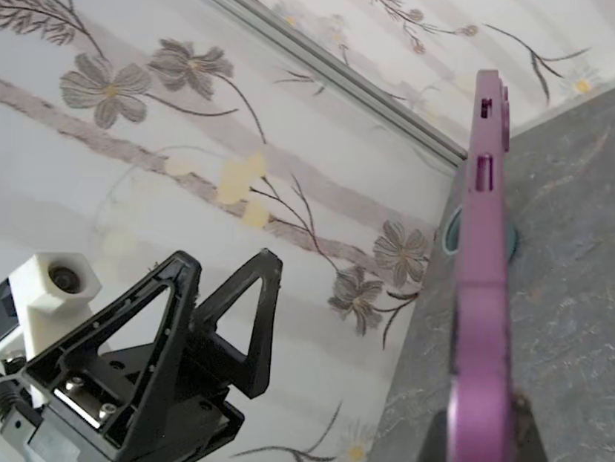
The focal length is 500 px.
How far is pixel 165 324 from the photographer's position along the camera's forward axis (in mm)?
284

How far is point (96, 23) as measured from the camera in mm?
780

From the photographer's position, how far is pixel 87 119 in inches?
30.14

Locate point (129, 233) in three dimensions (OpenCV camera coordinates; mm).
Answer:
(-208, -4, 766)

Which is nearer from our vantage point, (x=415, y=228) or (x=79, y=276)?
(x=79, y=276)

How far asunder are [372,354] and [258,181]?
0.31m

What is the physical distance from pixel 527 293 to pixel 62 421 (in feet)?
1.52

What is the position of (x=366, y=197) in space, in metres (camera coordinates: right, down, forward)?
(0.106, -0.054, 0.882)

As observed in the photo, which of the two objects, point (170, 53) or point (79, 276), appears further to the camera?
point (170, 53)

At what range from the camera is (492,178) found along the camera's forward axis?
94mm

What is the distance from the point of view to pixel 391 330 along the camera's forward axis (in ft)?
2.83

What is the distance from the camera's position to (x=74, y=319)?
0.36 metres

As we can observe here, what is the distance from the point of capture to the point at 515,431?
0.273 ft

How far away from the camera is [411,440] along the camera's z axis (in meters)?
0.69

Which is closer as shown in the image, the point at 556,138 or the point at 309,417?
the point at 556,138

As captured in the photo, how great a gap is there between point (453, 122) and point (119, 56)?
50.7cm

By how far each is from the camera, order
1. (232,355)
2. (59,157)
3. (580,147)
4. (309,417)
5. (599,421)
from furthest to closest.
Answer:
(309,417)
(59,157)
(580,147)
(599,421)
(232,355)

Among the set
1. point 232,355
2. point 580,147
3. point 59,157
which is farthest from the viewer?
point 59,157

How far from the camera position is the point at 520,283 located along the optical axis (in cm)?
59.8

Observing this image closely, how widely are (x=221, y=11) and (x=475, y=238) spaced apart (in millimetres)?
838

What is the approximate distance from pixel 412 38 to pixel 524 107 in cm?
21.0

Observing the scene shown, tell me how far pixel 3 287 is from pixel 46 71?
47.5 centimetres

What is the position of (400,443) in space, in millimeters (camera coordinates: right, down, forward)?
(130, 262, 706)
